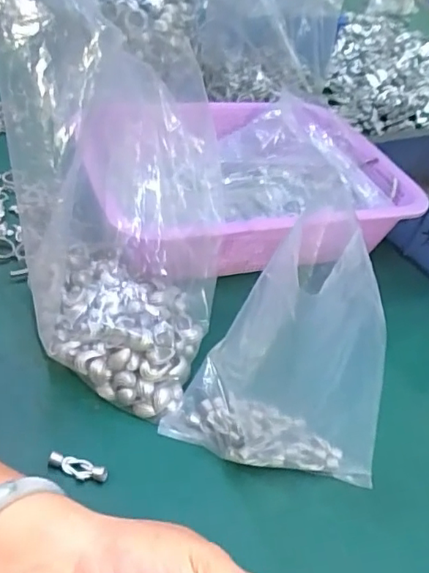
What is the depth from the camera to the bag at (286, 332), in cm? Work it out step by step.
Opposite edges: (348, 210), (348, 483)
True size across the view ≈ 16.6 cm
Apparent size = 483 - 210 = 273 px
Focal length ≈ 540 px
Distance from the camera = focal length * true size / apparent size = 540 * 16.6 / 273 = 32.8 cm
